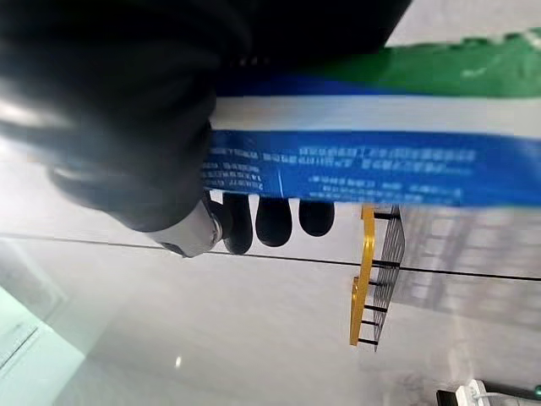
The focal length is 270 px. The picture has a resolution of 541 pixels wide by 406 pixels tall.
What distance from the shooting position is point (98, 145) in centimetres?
6.3

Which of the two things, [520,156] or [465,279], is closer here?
[520,156]

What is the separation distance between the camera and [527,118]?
62mm

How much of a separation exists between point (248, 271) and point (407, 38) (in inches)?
22.11

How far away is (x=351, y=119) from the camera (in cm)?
7.8

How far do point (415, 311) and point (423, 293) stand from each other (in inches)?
2.70

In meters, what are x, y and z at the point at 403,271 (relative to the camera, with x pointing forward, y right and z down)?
(0.547, 0.302, 0.110)

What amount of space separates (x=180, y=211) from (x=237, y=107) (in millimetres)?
39

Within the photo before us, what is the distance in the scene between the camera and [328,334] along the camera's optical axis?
76.6 centimetres

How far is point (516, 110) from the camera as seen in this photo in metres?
0.062

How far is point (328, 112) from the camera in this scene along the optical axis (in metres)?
0.078

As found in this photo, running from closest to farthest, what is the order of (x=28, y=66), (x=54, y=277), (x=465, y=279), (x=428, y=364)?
1. (x=28, y=66)
2. (x=465, y=279)
3. (x=428, y=364)
4. (x=54, y=277)

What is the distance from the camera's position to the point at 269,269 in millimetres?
677

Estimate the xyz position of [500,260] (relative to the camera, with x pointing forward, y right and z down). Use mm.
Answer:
(458, 422, 75)

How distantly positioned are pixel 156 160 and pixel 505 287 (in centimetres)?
65.2

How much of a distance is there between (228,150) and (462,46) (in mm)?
68

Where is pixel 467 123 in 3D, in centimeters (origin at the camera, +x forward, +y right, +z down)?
(6.8, 5.4, -2.4)

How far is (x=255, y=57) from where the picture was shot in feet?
0.252

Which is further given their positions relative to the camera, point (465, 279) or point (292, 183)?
point (465, 279)

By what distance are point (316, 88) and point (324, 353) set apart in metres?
0.909

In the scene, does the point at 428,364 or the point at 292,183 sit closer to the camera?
the point at 292,183

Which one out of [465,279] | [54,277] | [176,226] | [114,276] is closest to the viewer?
[176,226]

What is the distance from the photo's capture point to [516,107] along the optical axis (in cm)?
6.1
